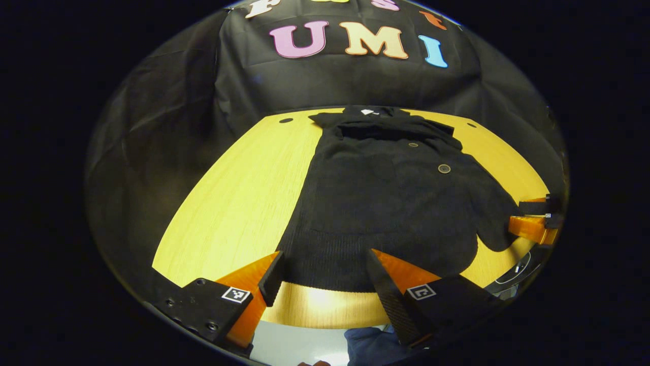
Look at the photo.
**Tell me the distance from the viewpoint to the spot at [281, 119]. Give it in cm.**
54.1

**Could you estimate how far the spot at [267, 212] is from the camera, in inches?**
7.7

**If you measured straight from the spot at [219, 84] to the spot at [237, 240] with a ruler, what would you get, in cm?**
89.3

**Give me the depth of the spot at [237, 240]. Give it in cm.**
16.2

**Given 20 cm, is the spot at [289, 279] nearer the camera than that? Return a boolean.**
True

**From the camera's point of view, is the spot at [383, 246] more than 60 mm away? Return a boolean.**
True

